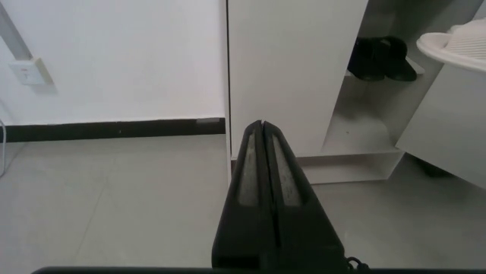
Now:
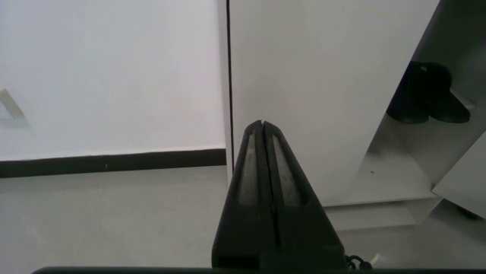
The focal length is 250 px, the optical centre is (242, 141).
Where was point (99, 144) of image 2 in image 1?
[115, 111]
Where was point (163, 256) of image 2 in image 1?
[172, 200]
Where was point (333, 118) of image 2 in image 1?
[307, 71]
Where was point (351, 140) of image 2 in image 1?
[323, 91]
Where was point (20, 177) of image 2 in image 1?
[46, 141]
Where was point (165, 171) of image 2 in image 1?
[172, 137]
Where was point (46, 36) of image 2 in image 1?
[79, 13]
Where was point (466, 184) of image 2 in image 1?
[418, 135]
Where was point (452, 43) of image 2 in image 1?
[409, 23]
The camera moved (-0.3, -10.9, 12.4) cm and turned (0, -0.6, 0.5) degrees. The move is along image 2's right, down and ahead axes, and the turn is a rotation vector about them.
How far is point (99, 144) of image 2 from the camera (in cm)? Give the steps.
Same point in image 1: (115, 111)
Lens distortion: small
Without the rotation = (115, 111) rotated by (0, 0.6, -0.5) degrees = (118, 112)
Disparity in y = 112 − 144 = -32 px
Pixels from centre = 112 − 141 = -29 px
Depth = (focal length × move down − pixels from centre × move ahead) / disparity = (250 × (-10.9) − (-29) × 12.4) / (-32) = (-2725 − (-359.6)) / (-32) = -2365.4 / (-32) = 73.9 cm
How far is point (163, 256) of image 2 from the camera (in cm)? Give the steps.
Same point in image 1: (172, 200)
Lens distortion: small
Without the rotation = (172, 200) rotated by (0, 0.6, -0.5) degrees = (175, 200)
Disparity in y = 200 − 256 = -56 px
Pixels from centre = 200 − 141 = 59 px
Depth = (focal length × move down − pixels from centre × move ahead) / disparity = (250 × (-10.9) − 59 × 12.4) / (-56) = (-2725 − 731.6) / (-56) = -3456.6 / (-56) = 61.7 cm
